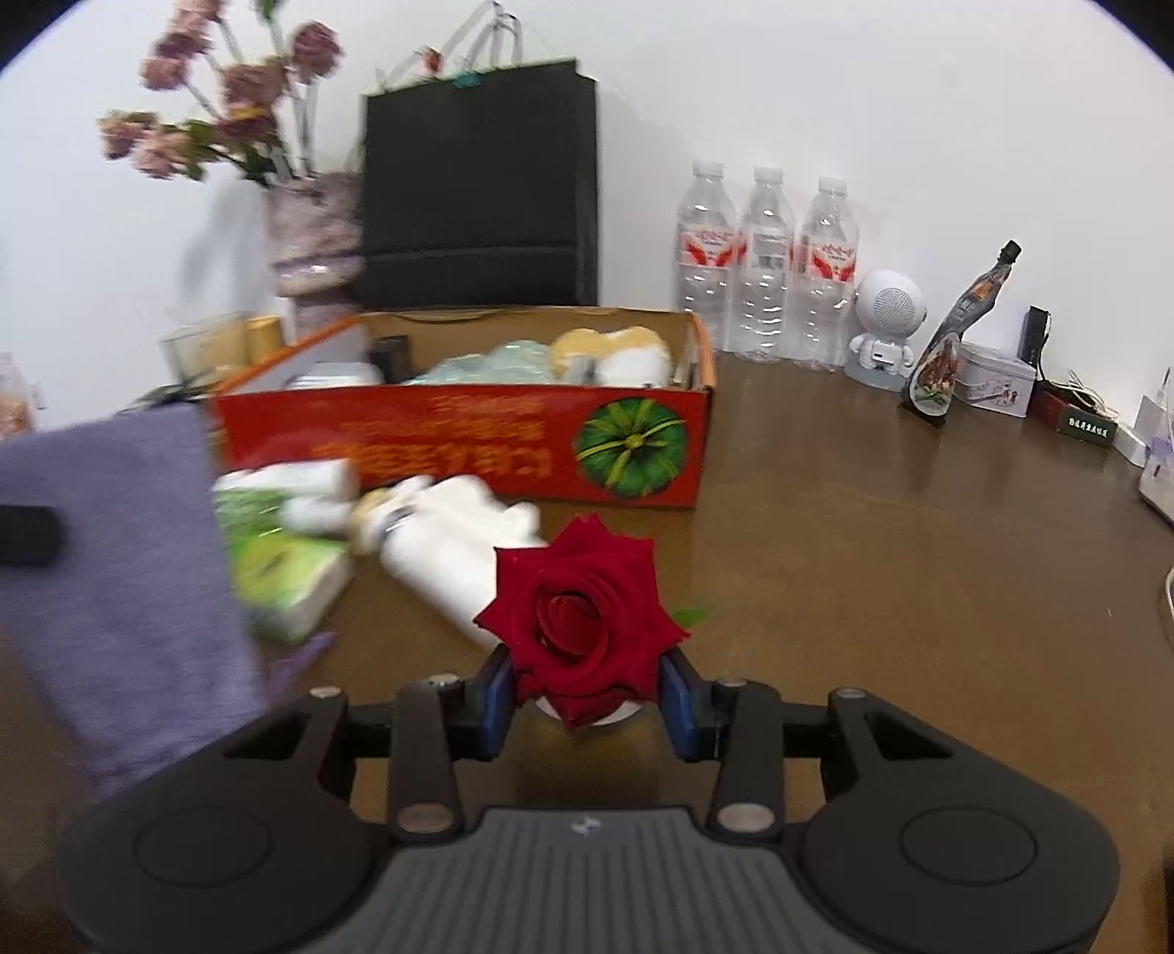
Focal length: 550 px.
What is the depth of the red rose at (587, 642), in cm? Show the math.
Actual size ≈ 4.3 cm
Endpoints: (550, 545), (613, 710)
Size in pixels = √((613 − 550)² + (710 − 545)²) = 177 px
Distance from the camera = focal length × actual size / size in pixels = 550 × 4.3 / 177 = 13.4 cm
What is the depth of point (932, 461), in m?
0.369
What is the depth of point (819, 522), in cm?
29.1
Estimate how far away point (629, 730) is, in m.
0.179
